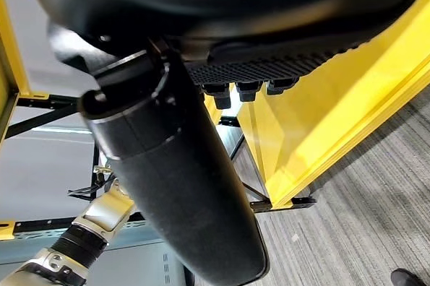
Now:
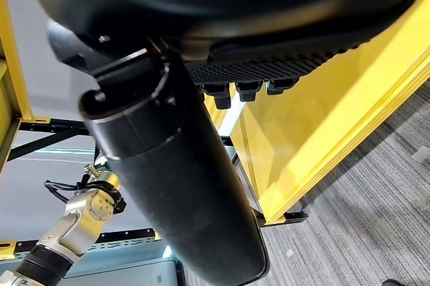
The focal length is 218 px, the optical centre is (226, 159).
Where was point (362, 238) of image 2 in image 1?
[373, 226]
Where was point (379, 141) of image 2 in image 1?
[399, 123]
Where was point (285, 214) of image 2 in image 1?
[293, 199]
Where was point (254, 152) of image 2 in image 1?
[262, 134]
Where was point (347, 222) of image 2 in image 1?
[358, 209]
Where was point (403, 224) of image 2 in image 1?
[419, 213]
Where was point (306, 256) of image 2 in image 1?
[312, 241]
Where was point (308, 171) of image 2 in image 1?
[321, 154]
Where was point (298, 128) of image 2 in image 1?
[311, 107]
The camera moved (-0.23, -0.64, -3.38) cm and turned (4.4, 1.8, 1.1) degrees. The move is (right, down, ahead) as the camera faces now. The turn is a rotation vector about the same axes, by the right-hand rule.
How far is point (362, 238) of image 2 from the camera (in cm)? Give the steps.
Match in image 1: (373, 226)
Lens distortion: small
Without the rotation = (373, 226) rotated by (-4.4, -1.8, -1.1) degrees = (368, 240)
Disparity in x = 368 − 362 = 6 px, too small to triangulate
Estimated depth ≈ 67.1 cm
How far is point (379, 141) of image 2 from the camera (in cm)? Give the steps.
Match in image 1: (399, 123)
Lens distortion: small
Without the rotation = (399, 123) rotated by (-4.4, -1.8, -1.1) degrees = (386, 138)
Disparity in x = 386 − 379 = 7 px, too small to triangulate
Estimated depth ≈ 64.8 cm
